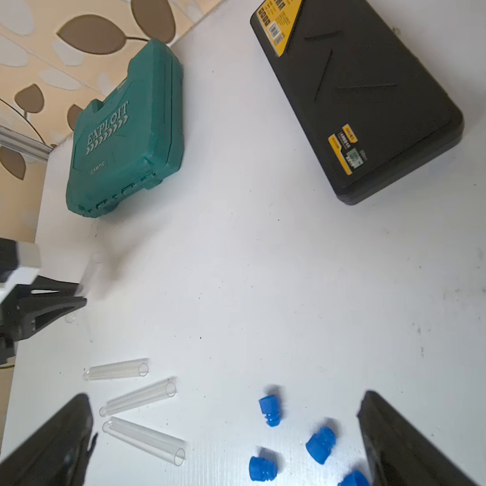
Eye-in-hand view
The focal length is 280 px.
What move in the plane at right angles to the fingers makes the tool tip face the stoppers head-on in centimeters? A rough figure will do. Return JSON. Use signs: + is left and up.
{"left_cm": -7, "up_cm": -13}
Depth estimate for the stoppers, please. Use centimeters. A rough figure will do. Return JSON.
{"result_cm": 21}
